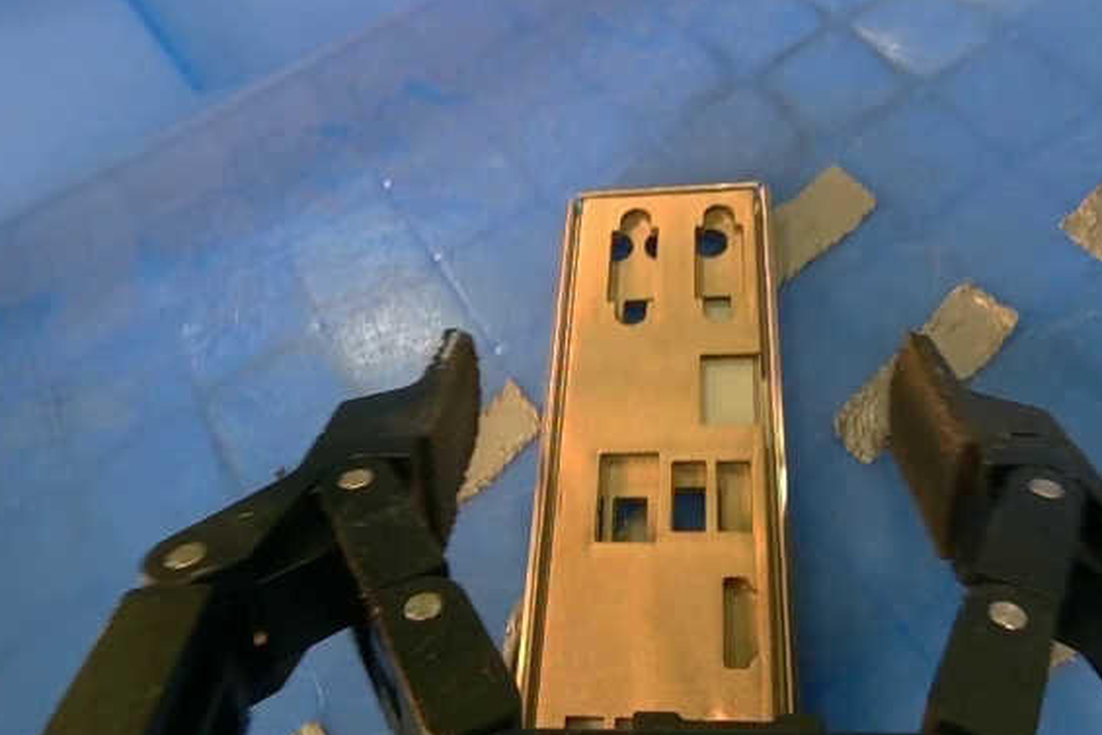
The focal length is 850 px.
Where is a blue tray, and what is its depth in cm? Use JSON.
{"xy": [112, 151], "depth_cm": 28.6}
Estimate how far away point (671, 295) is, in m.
0.211
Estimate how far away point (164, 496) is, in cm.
21.4
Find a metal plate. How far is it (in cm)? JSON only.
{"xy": [669, 459], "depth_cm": 18.8}
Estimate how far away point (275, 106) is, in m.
0.292
